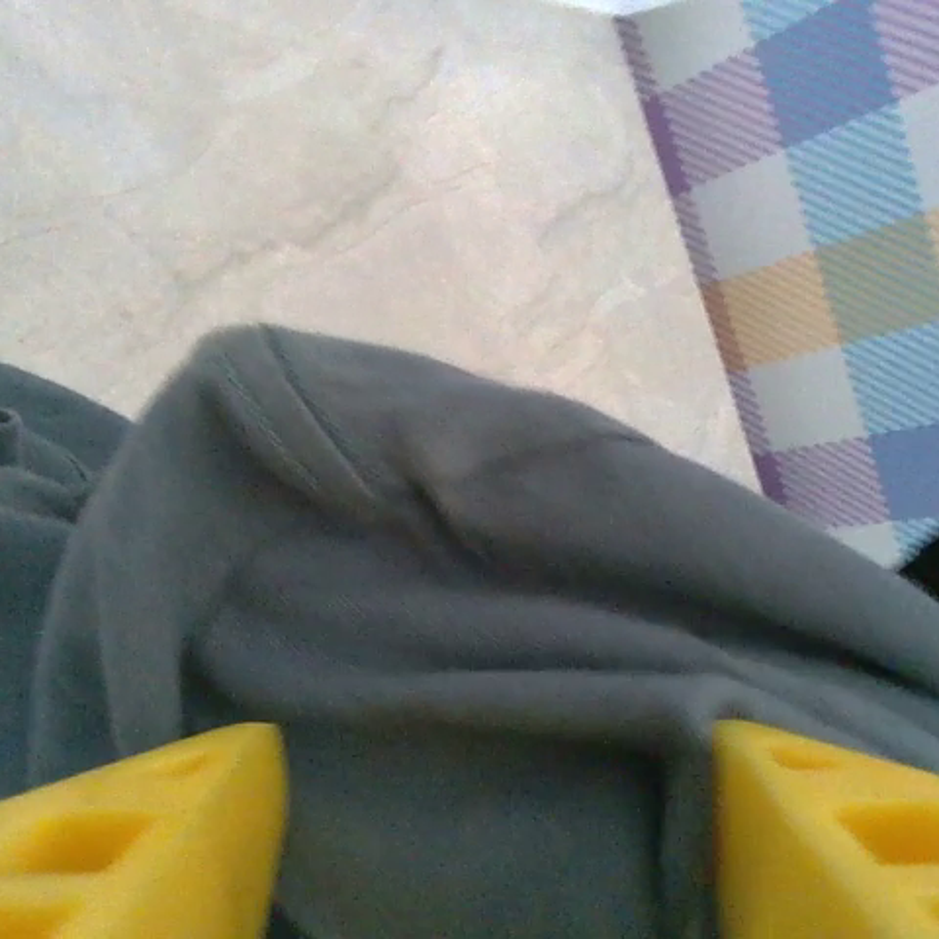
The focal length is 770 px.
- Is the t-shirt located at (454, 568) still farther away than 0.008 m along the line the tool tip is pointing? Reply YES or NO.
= YES
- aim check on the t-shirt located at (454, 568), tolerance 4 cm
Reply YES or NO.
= YES
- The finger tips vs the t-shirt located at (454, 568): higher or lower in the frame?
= lower
